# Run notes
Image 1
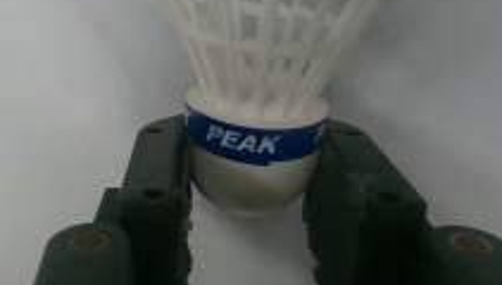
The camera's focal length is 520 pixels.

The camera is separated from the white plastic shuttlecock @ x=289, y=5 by 65 millimeters.
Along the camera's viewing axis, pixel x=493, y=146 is 125 millimeters out.
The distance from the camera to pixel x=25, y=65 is 112 millimeters.
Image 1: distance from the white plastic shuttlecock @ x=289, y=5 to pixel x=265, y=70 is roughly 10 millimeters
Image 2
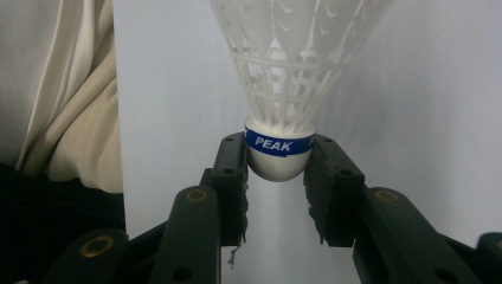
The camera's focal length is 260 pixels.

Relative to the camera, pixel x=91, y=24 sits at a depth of 217 millimeters.
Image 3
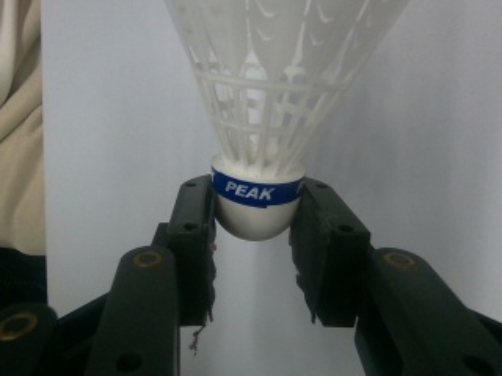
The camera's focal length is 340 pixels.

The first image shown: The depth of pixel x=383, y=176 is 78 millimeters.
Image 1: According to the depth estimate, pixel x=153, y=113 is 117 millimeters from the camera.
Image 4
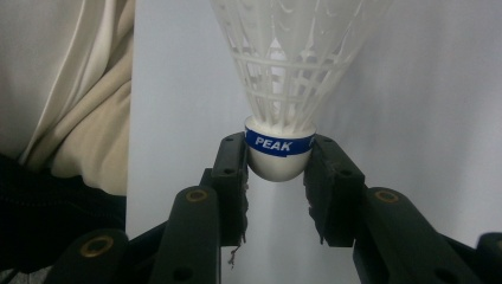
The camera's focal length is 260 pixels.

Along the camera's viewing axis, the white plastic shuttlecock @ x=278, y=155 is 74 millimeters out.
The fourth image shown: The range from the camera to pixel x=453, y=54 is 154 millimeters.
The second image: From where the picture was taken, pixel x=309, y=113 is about 73 millimeters away.
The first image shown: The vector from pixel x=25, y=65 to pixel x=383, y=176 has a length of 81 millimeters.
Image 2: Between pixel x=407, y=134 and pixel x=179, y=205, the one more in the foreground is pixel x=179, y=205.
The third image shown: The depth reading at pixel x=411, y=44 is 168 millimeters.
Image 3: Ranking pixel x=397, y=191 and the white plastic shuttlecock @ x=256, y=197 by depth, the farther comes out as pixel x=397, y=191.
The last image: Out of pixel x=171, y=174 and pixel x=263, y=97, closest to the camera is pixel x=263, y=97.
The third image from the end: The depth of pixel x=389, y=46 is 158 millimeters.
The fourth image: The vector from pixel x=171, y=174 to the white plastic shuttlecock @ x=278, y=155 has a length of 124 millimeters.
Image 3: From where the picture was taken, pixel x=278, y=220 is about 79 millimeters away.
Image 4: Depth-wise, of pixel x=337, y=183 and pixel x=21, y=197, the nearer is pixel x=337, y=183.
